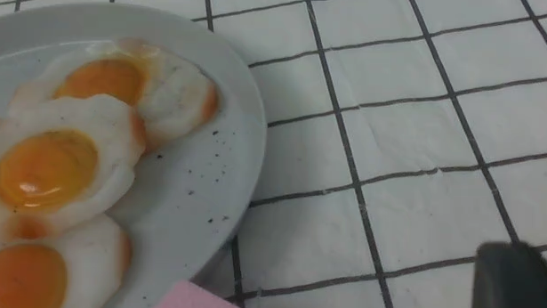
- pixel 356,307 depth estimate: 266 mm
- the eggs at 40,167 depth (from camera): 299 mm
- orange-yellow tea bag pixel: no orange-yellow tea bag in this image
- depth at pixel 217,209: 297 mm
